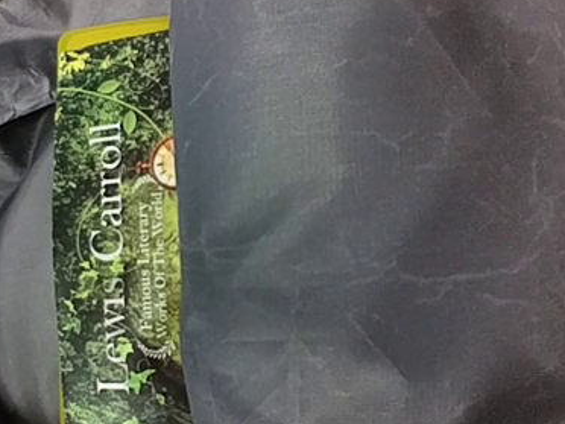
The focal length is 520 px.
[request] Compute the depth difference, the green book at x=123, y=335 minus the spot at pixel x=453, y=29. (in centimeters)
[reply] 3.6 centimeters
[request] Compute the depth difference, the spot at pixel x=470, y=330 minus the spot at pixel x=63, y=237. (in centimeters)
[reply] -4.5 centimeters
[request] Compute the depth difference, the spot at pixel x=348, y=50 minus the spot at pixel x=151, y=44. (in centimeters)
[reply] -4.4 centimeters
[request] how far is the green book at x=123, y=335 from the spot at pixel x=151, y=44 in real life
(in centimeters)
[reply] 9.1 centimeters
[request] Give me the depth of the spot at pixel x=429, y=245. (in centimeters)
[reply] 11.0 centimeters
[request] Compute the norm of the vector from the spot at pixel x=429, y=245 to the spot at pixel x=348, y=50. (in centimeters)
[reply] 4.6 centimeters
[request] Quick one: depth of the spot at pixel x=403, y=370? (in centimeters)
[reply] 11.0 centimeters
